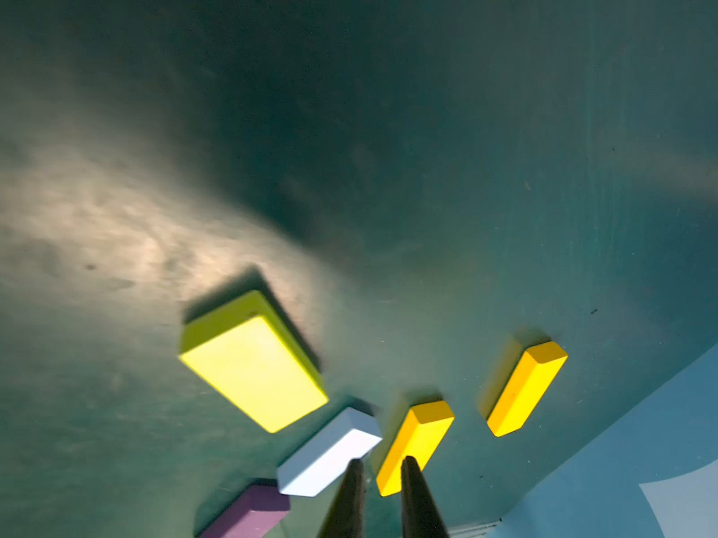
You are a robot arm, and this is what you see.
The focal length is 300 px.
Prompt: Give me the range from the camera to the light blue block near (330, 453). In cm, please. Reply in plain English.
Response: Estimated at 17.0 centimeters.

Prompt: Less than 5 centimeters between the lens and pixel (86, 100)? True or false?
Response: False.

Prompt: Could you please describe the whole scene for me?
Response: Several coloured blocks lie on a dark greenish surface, including yellow, orange-yellow, pale blue and purple ones. The dark tips of a gripper show at the bottom edge, and a light blue area fills the lower right corner.

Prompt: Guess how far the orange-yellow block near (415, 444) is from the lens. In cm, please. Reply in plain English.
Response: 20.0 centimeters.

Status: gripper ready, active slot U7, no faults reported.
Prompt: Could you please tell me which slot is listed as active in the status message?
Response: Slot U7

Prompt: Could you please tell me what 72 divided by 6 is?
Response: It is 12

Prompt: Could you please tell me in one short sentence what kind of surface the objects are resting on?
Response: They are resting on a dark, greenish, slightly marked flat surface.

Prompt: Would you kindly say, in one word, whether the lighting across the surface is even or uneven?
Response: Uneven

